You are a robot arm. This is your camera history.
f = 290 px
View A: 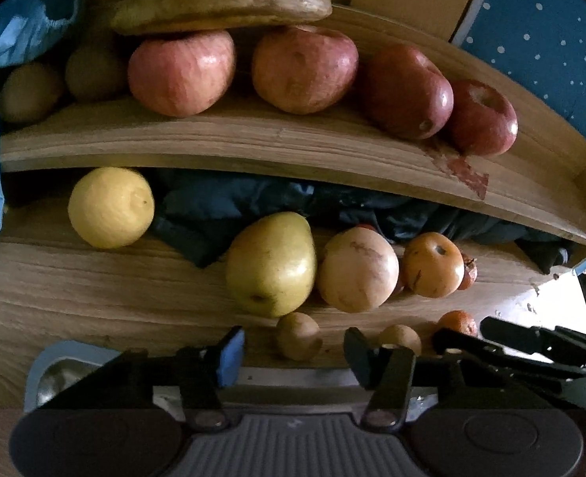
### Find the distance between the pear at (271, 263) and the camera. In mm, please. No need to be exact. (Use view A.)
Around 143 mm.

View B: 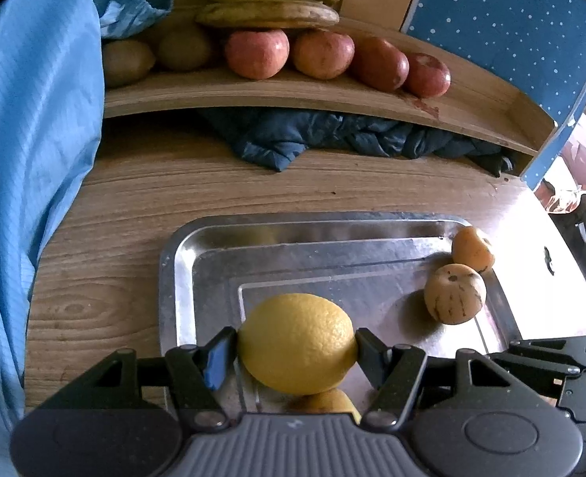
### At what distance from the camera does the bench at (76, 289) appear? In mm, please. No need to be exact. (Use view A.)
Depth: 159 mm.

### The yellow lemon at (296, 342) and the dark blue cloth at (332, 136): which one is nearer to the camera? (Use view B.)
I'd say the yellow lemon.

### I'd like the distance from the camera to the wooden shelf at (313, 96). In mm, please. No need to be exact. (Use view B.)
267 mm from the camera.

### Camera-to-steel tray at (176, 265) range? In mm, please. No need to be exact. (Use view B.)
I'd estimate 189 mm.

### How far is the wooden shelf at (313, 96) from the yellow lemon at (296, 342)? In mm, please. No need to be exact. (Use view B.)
Somewhere around 236 mm.

